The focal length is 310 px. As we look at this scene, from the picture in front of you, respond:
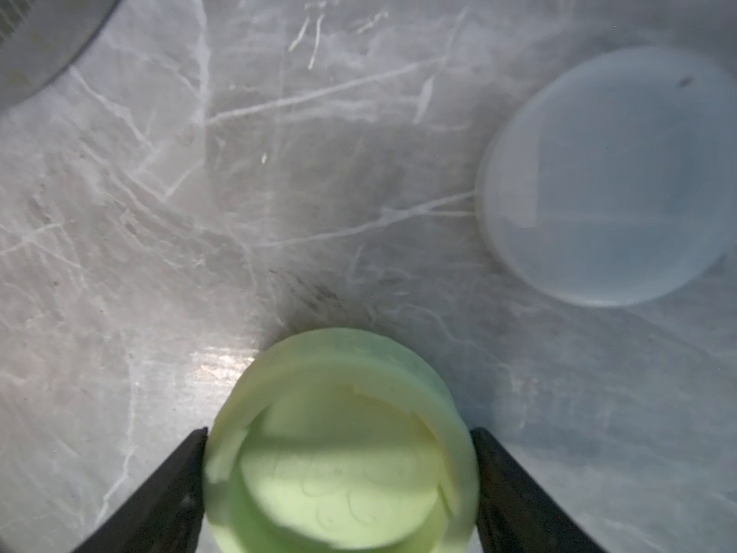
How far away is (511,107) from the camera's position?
88 millimetres

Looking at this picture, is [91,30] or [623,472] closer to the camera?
[91,30]

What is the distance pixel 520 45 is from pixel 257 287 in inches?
3.94

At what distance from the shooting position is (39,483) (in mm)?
128

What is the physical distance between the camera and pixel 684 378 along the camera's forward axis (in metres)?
0.102

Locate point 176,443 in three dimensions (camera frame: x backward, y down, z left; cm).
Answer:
(-11.9, 6.2, 7.7)

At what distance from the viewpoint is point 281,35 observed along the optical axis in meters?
0.087

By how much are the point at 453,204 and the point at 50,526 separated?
21.8 cm

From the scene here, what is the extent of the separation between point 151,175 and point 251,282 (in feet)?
0.154

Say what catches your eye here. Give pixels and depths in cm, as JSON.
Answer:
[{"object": "translucent whitish lid", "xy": [621, 176], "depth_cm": 8.8}, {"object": "pale green lid", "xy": [340, 460], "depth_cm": 8.6}]

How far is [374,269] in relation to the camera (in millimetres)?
100

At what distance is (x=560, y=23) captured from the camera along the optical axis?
0.083 metres

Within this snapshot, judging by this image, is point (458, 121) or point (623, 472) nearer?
point (458, 121)

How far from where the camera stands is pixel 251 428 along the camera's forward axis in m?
0.084

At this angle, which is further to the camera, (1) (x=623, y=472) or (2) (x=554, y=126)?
(1) (x=623, y=472)

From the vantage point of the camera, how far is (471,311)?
101mm

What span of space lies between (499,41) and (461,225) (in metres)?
0.046

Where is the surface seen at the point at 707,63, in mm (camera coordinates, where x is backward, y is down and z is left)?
(-84, -49, -83)
